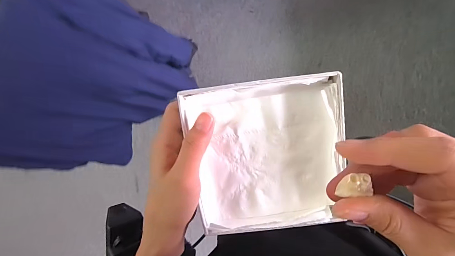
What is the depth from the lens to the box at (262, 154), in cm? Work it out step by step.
Edges: (182, 133), (344, 114)
Physical span across the line of sight ≈ 13.5 cm
Span in the image = √((344 - 182)² + (133 - 114)²) = 163 px
Focal length ≈ 270 px
Distance from the camera = focal length · physical span / span in the image = 270 · 13.5 / 163 = 22.4 cm
